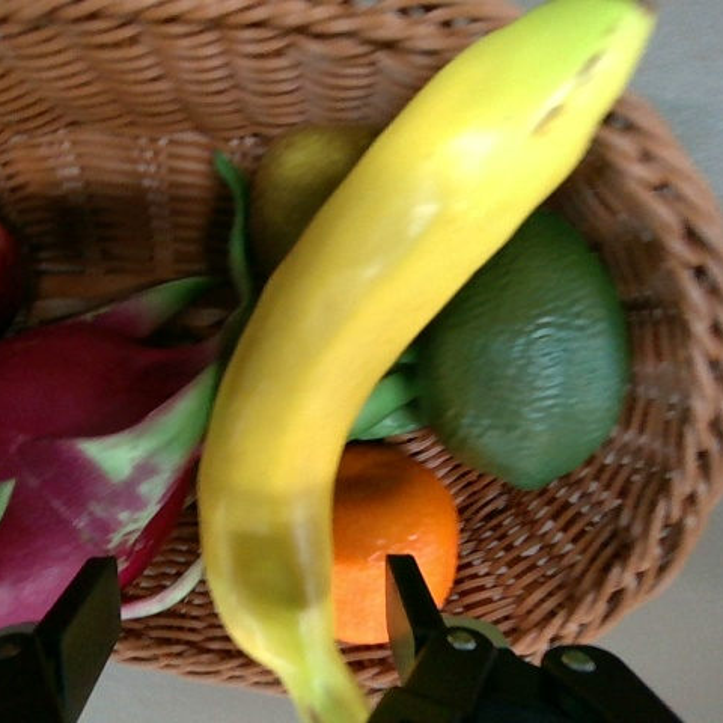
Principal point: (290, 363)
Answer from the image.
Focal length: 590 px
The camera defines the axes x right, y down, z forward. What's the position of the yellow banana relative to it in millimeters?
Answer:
[21, -8, 146]
